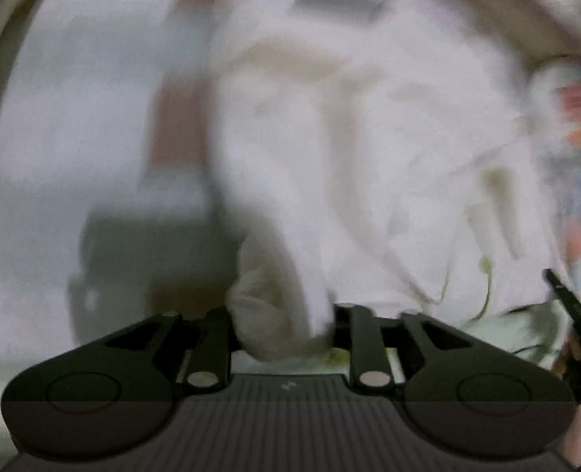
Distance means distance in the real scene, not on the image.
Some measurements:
Judging from the image, how far is pixel (194, 209) from pixel (466, 417)?
Answer: ~173 millimetres
Is pixel (466, 417) located more distant from the camera compared to pixel (174, 69)?
Answer: no
At what distance from the camera does pixel (419, 343) appear?
Answer: ~75 millimetres
is pixel (74, 55) further away than 330 millimetres from cam
Answer: no
does the camera sit more than 80 millimetres from pixel (194, 209)
Answer: yes
Please report the distance between the lens and pixel (109, 61).
Answer: ~149 millimetres
Can you measure pixel (419, 343) to pixel (174, 69)?
Answer: ~209 millimetres
